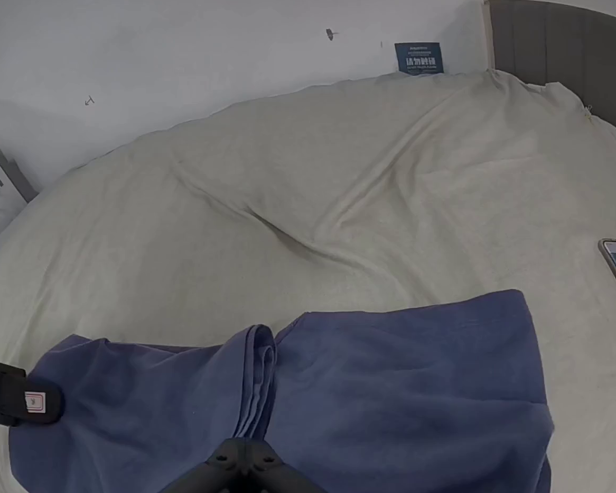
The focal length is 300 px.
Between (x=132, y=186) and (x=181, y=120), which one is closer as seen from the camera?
(x=132, y=186)

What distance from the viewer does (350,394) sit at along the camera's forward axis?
0.172 metres

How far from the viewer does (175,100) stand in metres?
1.032

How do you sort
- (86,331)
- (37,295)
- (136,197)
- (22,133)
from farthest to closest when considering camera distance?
(22,133)
(136,197)
(37,295)
(86,331)

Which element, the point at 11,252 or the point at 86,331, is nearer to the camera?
the point at 86,331

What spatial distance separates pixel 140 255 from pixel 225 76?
91.9 cm

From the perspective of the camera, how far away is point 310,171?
419mm

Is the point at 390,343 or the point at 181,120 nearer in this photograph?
the point at 390,343

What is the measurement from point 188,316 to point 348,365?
0.523ft

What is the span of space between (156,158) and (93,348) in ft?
1.963

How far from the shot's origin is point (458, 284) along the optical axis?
0.766 ft

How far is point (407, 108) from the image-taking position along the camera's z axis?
0.579 metres

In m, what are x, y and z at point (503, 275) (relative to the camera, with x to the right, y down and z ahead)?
(0.178, 0.017, 0.239)

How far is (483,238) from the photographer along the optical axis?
10.82 inches

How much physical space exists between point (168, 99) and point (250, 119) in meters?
0.535

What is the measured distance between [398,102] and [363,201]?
0.423 meters

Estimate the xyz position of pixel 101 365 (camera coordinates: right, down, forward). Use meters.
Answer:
(-0.171, 0.094, 0.194)

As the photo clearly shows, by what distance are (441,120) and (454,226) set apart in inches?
12.00

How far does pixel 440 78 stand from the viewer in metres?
0.819

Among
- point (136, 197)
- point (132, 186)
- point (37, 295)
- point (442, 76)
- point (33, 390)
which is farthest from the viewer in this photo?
point (442, 76)

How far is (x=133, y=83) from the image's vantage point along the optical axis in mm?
966

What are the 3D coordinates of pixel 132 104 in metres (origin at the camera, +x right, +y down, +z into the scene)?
(-0.669, -0.623, 1.017)

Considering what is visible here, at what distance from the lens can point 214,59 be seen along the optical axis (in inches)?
37.70
